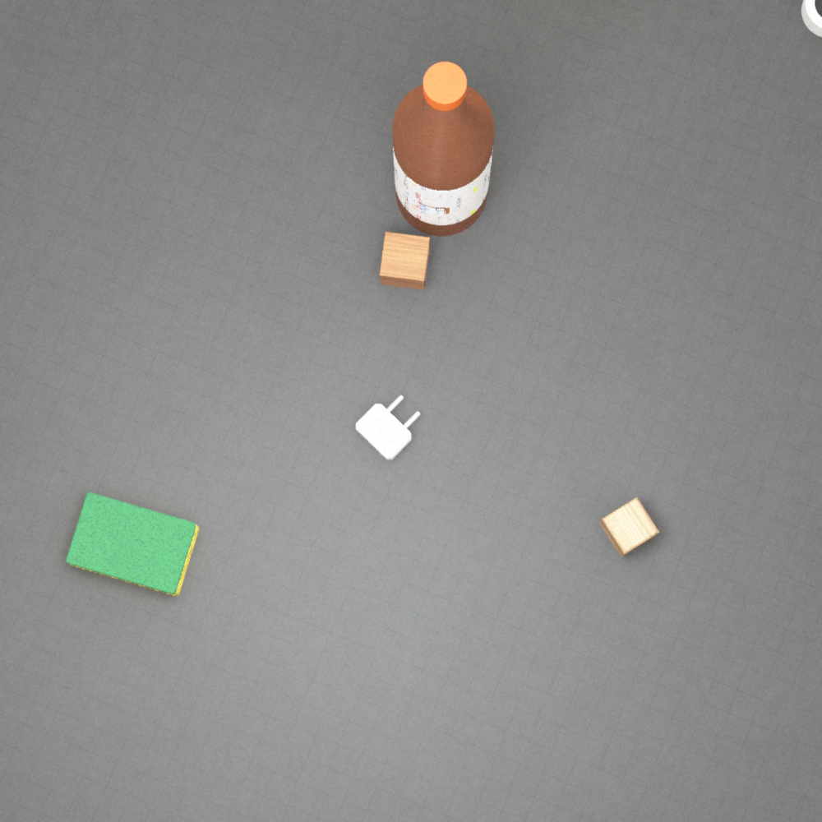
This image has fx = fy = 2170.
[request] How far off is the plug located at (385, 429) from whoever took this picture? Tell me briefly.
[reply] 175 cm.
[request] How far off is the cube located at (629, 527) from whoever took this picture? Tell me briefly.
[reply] 172 cm.
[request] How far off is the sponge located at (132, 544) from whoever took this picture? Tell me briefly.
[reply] 173 cm.
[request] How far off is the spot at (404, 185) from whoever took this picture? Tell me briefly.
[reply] 168 cm.
